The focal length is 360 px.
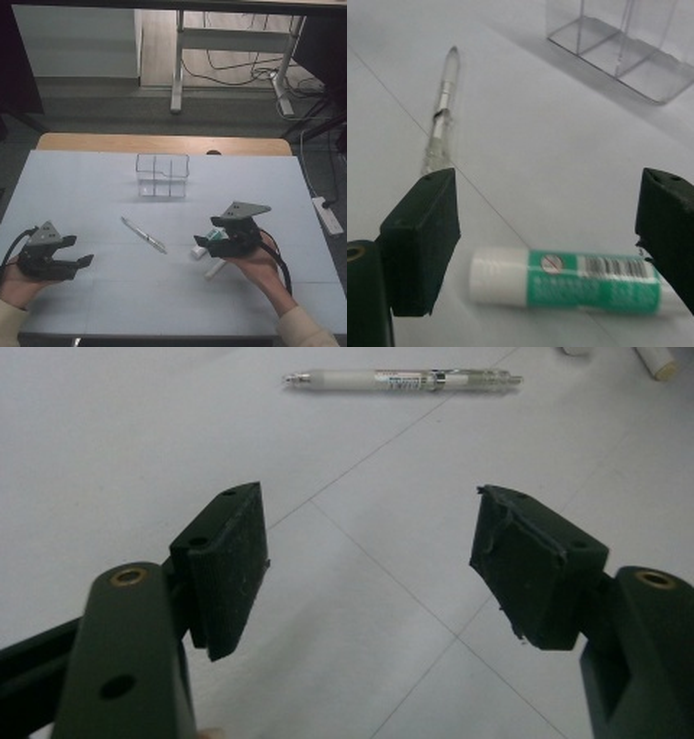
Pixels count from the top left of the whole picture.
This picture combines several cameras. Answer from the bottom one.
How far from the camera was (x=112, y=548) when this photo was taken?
154 millimetres

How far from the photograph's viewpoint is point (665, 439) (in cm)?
21.7

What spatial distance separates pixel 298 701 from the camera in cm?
13.2

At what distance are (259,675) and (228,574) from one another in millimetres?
69

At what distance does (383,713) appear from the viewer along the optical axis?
0.133 metres

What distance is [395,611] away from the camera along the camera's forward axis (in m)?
0.152

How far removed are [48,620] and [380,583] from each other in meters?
0.134

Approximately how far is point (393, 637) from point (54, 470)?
17.9 centimetres

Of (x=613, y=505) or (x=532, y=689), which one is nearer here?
(x=532, y=689)

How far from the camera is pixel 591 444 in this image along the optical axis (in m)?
0.210

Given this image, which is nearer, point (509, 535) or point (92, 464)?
point (509, 535)

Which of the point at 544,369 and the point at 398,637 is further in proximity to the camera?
the point at 544,369

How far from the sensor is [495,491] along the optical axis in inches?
4.07

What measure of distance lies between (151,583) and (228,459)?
123 millimetres

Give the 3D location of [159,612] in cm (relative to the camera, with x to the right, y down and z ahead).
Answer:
(-3.5, 1.3, 6.6)

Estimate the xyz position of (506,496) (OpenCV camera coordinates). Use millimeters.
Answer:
(45, -13, 101)

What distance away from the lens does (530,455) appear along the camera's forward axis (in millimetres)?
201
